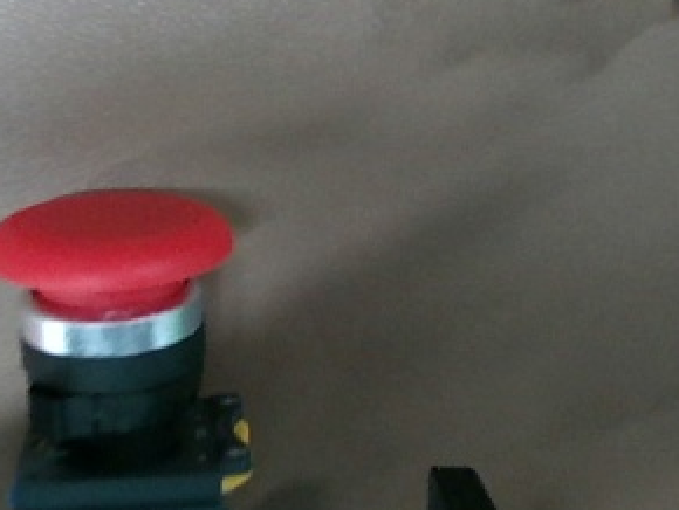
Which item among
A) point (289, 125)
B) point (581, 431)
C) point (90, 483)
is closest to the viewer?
point (90, 483)

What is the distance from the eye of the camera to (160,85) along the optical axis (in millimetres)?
153

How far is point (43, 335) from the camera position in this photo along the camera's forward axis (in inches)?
5.15

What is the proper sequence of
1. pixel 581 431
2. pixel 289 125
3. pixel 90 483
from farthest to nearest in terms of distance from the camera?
pixel 581 431
pixel 289 125
pixel 90 483

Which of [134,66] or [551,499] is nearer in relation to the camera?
[134,66]

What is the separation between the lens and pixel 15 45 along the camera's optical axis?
147mm

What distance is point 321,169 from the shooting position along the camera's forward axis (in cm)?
16.2

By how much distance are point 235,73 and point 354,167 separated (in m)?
0.027

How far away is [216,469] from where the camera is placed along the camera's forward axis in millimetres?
143

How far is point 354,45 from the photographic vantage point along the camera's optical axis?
15.8 cm

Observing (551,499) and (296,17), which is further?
(551,499)

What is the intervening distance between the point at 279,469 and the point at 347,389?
0.019 m

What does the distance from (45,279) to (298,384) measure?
0.059 m

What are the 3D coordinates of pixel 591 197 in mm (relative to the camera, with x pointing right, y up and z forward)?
(45, 11, 173)

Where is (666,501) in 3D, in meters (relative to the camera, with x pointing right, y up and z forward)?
(0.062, -0.046, 0.189)

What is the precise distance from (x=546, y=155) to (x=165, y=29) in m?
0.072

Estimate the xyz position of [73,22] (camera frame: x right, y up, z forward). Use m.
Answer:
(-0.045, 0.040, 0.148)

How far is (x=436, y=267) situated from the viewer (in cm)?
17.0

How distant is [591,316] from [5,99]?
0.114m

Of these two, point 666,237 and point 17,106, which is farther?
point 666,237

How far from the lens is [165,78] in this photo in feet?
0.502

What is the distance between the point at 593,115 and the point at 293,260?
0.198 ft

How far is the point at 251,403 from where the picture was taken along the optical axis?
169mm
